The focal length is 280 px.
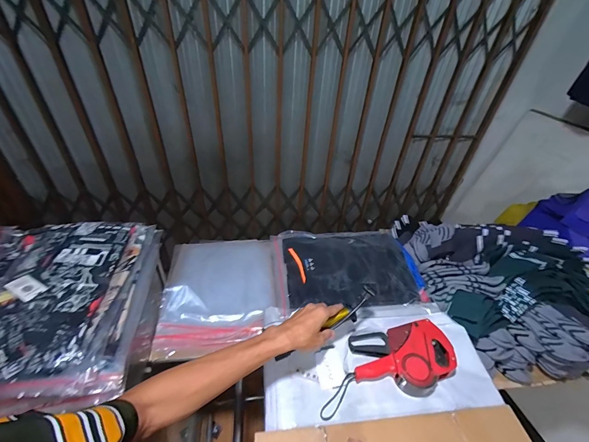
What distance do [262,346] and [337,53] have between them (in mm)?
1407

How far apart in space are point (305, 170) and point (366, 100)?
0.525 metres

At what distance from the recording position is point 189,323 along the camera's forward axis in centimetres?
78.1

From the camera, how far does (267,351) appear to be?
477 millimetres

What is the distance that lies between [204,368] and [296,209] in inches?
61.96

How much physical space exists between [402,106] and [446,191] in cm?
72.4

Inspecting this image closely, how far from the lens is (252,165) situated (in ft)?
5.747

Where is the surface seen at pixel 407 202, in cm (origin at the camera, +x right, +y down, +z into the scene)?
(78.4, -12.9, 195.7)

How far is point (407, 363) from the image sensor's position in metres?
0.587

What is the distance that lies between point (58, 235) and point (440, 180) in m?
1.961

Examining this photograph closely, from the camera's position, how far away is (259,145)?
1.698 meters

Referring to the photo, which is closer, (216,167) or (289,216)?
(216,167)

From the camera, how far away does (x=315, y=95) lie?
5.004ft

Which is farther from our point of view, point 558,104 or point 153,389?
point 558,104

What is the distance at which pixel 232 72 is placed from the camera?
1.471 metres

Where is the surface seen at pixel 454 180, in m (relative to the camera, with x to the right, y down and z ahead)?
(1.067, -0.271, 1.878)

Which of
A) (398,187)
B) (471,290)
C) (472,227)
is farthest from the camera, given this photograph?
(398,187)

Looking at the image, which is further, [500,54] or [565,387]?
[500,54]

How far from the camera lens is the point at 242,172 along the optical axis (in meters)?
1.777

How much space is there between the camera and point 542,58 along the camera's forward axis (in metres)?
1.286

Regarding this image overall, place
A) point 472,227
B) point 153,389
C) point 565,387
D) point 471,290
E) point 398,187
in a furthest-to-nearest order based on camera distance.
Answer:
point 398,187 → point 565,387 → point 472,227 → point 471,290 → point 153,389

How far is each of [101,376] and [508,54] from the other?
2.032 m

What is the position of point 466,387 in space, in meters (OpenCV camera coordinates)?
(0.363, 0.351, 0.594)
